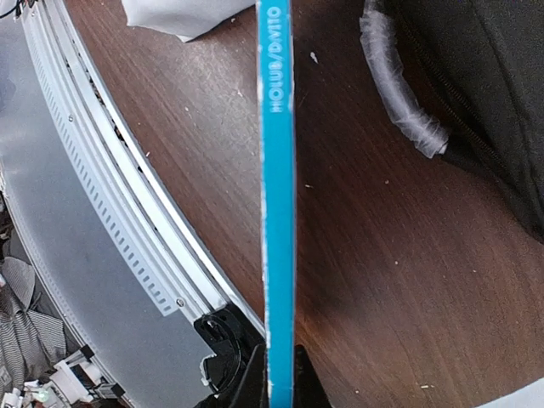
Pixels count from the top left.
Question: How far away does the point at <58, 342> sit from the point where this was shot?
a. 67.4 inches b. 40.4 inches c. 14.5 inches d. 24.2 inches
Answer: d

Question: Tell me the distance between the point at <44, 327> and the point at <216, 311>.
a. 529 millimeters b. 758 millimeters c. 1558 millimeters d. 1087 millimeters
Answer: b

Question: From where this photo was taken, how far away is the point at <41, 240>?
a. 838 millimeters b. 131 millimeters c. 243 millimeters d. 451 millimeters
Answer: d

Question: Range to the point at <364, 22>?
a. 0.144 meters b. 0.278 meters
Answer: a

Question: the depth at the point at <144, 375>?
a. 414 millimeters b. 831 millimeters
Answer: a

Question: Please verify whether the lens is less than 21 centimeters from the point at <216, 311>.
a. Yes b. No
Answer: b

